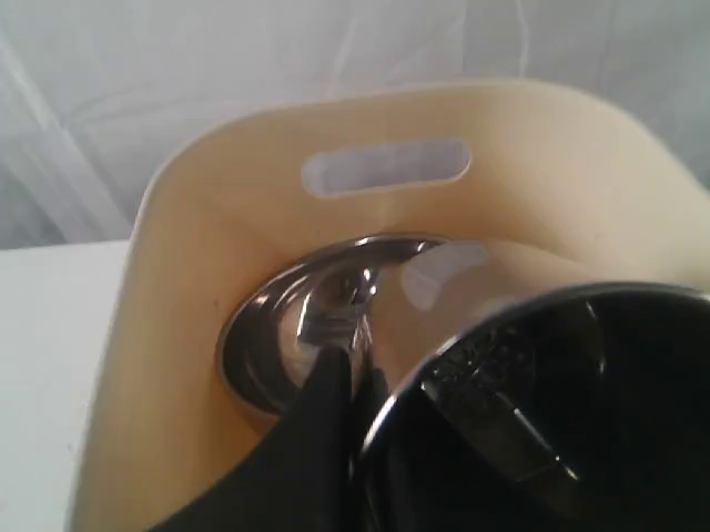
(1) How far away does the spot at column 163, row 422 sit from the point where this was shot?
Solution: It's 15.9 cm away.
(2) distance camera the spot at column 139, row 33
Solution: The depth is 34.3 cm.
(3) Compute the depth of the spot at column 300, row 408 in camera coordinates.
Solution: Roughly 8.9 cm from the viewpoint.
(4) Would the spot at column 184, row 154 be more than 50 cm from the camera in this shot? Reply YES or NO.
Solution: NO
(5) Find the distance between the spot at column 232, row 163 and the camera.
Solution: 22.4 cm, roughly.
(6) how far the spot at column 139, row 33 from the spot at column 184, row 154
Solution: Somewhere around 18.5 cm.
